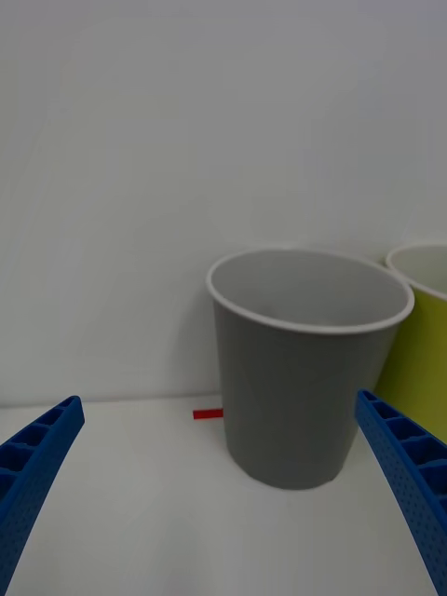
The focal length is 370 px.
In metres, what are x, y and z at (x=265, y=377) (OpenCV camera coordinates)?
(0.040, 0.072, 0.339)

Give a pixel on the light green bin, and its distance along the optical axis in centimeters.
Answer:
[420,353], 39.7 centimeters

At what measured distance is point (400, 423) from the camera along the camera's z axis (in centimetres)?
11.6

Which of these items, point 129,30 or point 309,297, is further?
point 309,297

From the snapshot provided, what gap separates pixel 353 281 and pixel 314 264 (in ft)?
0.18

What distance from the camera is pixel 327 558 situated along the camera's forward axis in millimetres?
351

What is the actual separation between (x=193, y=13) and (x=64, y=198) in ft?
0.76

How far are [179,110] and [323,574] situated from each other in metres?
0.48

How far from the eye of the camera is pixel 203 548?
0.36 m

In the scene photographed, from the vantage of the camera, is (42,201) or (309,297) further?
(309,297)

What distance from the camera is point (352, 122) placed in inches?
16.61

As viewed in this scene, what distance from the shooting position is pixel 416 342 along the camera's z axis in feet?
1.30

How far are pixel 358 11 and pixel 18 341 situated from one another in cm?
55.8

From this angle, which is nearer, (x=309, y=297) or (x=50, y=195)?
(x=50, y=195)

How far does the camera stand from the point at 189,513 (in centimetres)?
38.9

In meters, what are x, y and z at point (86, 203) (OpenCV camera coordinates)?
(-0.157, -0.111, 0.421)

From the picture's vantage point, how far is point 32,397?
52.8 centimetres

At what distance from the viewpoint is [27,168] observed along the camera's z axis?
397 millimetres
